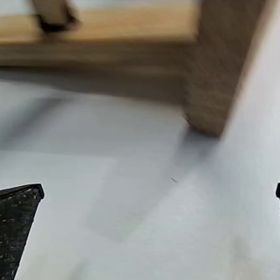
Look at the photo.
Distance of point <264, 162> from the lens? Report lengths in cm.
around 12.7 cm
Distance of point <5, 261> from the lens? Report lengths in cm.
around 7.3 cm
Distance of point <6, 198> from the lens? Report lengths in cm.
around 7.8 cm
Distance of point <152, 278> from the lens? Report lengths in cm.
around 10.2 cm
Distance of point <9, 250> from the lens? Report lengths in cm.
around 7.6 cm
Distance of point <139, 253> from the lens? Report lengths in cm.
around 10.9 cm
